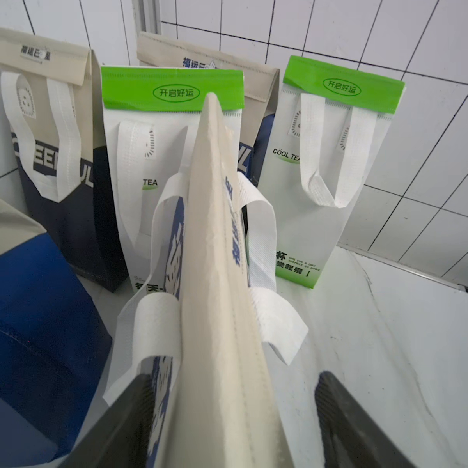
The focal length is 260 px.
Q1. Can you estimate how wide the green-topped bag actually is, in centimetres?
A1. ~11.0 cm

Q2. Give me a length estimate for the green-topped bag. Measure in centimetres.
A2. ~26.1 cm

